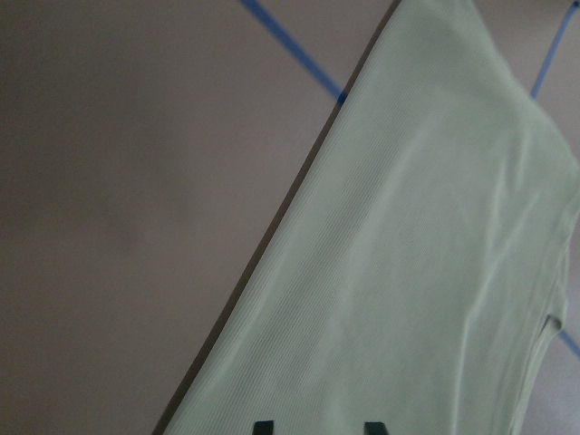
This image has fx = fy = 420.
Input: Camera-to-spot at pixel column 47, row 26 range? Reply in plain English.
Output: Its depth is about 21.3 centimeters.
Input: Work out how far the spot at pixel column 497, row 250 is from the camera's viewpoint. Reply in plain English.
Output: 40.5 centimeters, roughly.
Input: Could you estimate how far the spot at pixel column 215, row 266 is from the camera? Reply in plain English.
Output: Somewhere near 26.0 centimeters.
